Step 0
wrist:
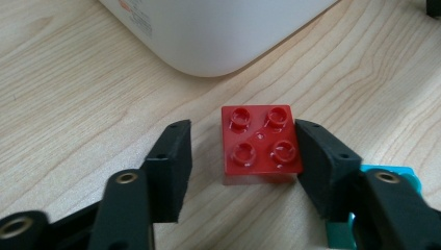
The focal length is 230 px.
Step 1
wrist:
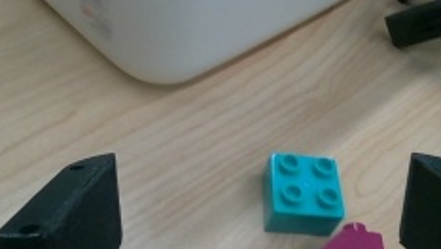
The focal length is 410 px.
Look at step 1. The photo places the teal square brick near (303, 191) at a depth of 174 mm.
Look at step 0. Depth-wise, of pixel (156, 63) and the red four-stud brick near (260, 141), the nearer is the red four-stud brick near (260, 141).
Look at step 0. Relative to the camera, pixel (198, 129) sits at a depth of 117 mm.
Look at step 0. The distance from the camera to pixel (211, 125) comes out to 118 mm.
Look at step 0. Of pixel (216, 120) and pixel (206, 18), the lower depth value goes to pixel (206, 18).
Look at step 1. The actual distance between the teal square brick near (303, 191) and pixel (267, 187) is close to 19 mm.
